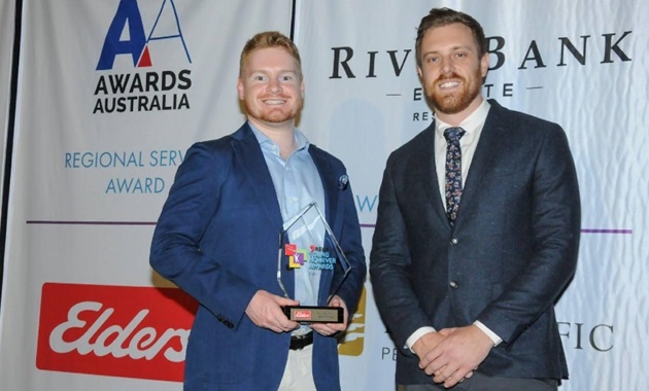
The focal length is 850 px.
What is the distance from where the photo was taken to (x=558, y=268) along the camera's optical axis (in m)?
2.26

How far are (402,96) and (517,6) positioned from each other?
1.82 feet

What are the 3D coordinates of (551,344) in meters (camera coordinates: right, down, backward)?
(0.62, 0.41, -2.33)

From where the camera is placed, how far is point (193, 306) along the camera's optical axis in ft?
12.2

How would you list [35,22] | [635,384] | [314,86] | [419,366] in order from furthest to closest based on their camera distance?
1. [35,22]
2. [314,86]
3. [635,384]
4. [419,366]

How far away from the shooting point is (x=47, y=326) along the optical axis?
410 cm

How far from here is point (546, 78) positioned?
10.3ft

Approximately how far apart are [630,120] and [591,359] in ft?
2.79

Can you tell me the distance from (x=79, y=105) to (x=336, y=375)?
2226mm

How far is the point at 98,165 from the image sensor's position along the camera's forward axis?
4.04 metres

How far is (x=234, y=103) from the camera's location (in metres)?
3.73

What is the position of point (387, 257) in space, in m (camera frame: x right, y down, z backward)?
(0.19, 0.19, -2.54)

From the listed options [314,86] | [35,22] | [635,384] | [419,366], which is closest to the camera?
[419,366]

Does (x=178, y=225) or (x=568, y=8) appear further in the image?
(x=568, y=8)

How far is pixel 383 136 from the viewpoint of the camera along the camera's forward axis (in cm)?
341

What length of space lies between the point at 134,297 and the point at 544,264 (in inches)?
86.9

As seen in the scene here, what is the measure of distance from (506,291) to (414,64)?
4.52 feet

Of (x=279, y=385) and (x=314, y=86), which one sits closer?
(x=279, y=385)

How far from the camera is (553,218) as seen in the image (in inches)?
90.5

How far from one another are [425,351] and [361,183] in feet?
4.12

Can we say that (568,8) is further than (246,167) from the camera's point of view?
Yes

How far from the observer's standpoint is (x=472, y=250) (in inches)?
91.9

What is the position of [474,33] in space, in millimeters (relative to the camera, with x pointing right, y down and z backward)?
(454, -492, -2586)
